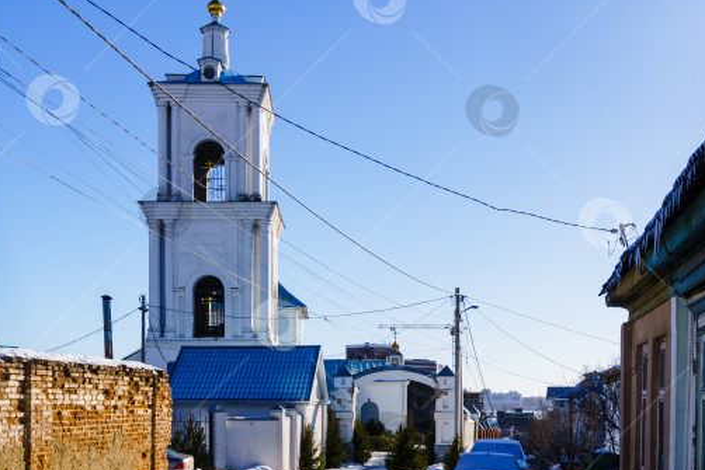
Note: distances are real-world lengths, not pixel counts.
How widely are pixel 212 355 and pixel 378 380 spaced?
111 ft

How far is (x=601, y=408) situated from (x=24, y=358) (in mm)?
32593

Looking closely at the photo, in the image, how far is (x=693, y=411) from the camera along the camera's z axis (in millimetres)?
8825

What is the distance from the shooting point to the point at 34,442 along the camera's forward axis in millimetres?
12305

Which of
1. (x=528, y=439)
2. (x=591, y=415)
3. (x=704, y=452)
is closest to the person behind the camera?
(x=704, y=452)

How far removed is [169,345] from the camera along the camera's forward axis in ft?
114

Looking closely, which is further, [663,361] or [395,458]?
[395,458]

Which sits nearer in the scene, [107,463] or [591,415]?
[107,463]

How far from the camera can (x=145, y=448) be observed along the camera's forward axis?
16227 mm

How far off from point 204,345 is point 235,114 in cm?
887

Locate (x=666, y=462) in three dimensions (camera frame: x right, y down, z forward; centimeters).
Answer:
(344, 249, 998)

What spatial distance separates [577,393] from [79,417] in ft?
131

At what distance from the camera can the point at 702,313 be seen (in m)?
8.49

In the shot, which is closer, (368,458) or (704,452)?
(704,452)

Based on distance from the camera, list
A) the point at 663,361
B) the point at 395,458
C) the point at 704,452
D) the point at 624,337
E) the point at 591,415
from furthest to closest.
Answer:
the point at 591,415, the point at 395,458, the point at 624,337, the point at 663,361, the point at 704,452

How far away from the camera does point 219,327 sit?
117 ft

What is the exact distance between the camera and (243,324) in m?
34.7

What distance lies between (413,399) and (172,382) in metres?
36.8

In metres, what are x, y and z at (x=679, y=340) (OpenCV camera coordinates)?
(3.40, 1.10, 9.48)

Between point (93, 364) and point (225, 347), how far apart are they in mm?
19947

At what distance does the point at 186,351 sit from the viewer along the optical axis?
33803mm

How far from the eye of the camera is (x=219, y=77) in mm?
35963

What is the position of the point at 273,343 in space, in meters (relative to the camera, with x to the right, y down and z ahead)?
(-3.05, 4.15, 35.03)
